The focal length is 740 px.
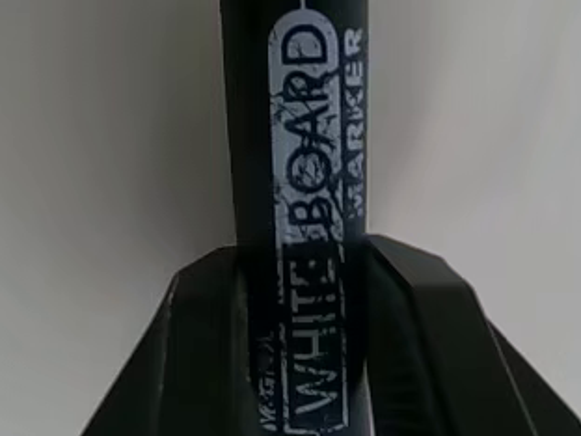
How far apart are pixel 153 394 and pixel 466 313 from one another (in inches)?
1.28

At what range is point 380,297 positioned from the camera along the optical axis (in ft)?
0.278

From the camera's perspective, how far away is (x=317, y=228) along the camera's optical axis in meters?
0.086

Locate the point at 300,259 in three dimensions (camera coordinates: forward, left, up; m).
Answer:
(0.087, -0.001, -0.005)

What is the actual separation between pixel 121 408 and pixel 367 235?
0.040 m

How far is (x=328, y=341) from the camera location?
9.0cm

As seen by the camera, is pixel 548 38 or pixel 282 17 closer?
pixel 282 17

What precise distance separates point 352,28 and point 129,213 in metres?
0.043

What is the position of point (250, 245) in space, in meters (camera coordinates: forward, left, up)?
(0.088, 0.005, -0.003)

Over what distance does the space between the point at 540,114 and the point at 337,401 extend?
0.055 m

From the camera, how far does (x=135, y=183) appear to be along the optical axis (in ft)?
0.342

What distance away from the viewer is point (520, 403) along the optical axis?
66 millimetres

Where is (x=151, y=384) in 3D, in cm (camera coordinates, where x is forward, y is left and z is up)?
(6.7, 1.3, -1.5)

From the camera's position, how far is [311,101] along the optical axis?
81 mm

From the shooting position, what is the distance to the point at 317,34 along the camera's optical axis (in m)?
0.080

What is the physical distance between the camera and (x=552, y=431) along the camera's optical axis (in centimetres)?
6.5

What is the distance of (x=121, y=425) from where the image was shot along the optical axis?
65 mm

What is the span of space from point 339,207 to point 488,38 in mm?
42
